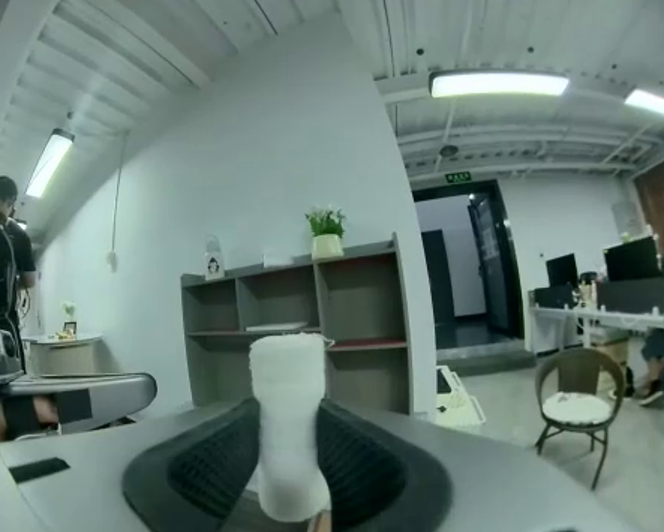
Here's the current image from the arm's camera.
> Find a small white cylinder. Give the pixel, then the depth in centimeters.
(290,414), 9.4 cm
